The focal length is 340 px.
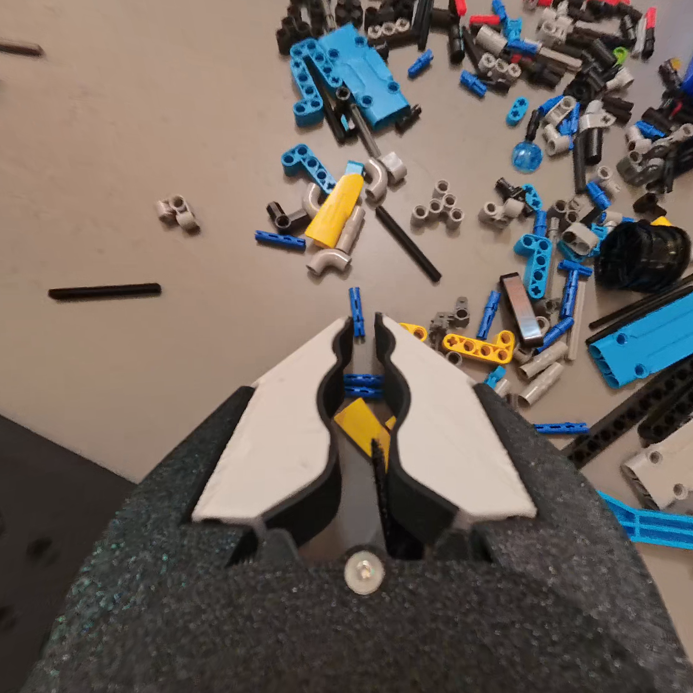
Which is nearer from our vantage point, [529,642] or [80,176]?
[529,642]

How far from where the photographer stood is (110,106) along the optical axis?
0.608 ft

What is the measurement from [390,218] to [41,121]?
0.181 meters

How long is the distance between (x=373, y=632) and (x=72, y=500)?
142 millimetres

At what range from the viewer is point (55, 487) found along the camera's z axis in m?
0.137

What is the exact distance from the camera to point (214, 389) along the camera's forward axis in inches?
6.24

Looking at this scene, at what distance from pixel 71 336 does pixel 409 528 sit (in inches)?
6.68

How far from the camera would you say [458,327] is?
0.158 metres

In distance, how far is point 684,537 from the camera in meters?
0.132

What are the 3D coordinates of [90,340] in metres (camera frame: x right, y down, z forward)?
(-0.115, -0.003, 0.163)

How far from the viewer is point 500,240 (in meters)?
0.170

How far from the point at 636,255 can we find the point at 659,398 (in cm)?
6.6

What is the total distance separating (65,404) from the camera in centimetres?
15.8

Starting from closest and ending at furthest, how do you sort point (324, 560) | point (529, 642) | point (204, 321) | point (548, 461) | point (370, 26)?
point (529, 642) → point (548, 461) → point (324, 560) → point (204, 321) → point (370, 26)

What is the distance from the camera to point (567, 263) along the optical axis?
0.528 ft

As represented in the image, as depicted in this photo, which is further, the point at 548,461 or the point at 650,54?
the point at 650,54

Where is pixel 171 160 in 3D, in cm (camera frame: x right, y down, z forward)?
(-8.6, -9.3, 18.0)
